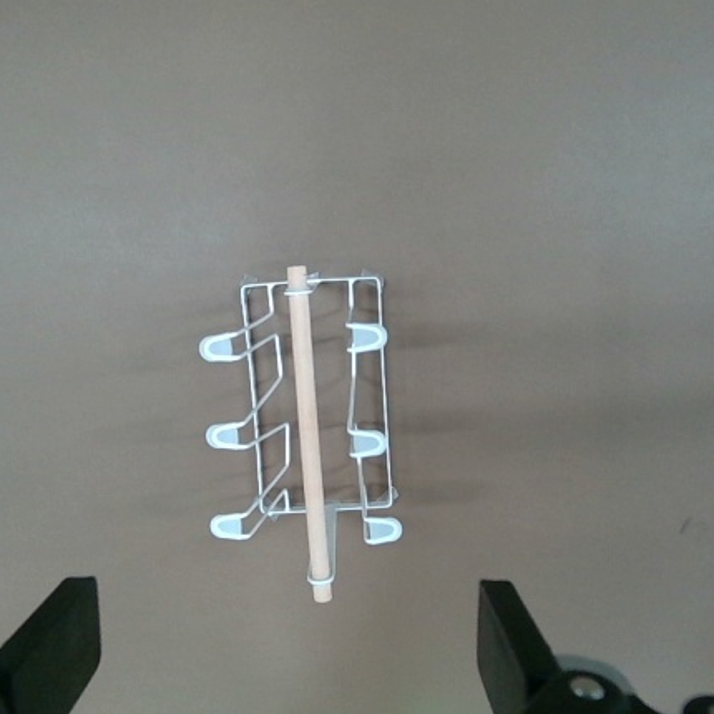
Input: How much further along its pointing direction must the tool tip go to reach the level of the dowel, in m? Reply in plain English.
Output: The forward distance from the fingertips along the gripper's axis to the dowel is 0.286 m.
